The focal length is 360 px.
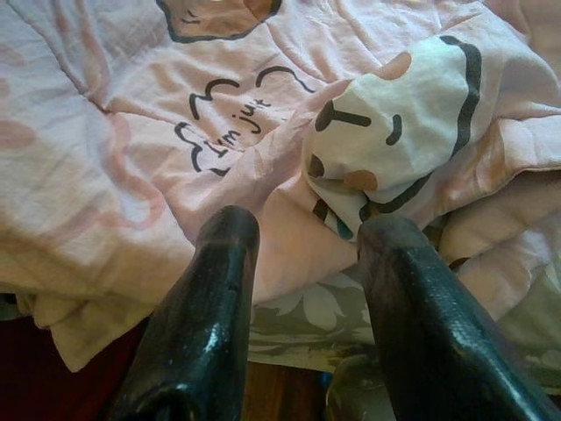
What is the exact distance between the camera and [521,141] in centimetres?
20.7

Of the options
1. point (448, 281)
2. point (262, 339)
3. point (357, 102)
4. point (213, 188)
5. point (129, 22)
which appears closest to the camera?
point (448, 281)

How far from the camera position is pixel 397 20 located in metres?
0.355

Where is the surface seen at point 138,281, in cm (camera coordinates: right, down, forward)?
(-8.1, 3.8, 20.0)

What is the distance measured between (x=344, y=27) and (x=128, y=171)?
252mm

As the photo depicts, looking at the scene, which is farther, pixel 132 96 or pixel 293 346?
pixel 293 346

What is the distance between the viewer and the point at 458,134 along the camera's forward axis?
0.207 metres

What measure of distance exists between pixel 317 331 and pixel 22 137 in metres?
0.253

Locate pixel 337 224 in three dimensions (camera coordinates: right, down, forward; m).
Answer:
(0.036, 0.007, 0.234)

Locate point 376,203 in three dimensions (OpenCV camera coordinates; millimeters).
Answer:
(58, -7, 218)

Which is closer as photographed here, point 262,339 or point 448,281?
point 448,281

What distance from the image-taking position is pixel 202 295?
62 millimetres

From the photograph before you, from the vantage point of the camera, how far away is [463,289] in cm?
6.6

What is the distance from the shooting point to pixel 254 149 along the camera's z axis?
0.836 ft

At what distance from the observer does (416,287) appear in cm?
6.6

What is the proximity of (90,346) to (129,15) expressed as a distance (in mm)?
271

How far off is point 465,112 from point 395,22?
7.86 inches

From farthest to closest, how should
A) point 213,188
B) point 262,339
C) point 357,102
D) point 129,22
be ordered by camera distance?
1. point 262,339
2. point 129,22
3. point 213,188
4. point 357,102

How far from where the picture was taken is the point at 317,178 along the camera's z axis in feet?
0.722

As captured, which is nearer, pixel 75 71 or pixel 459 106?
pixel 459 106

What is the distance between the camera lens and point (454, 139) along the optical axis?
20.6 cm

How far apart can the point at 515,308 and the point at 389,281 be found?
0.255 metres

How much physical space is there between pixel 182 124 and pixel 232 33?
0.389 ft
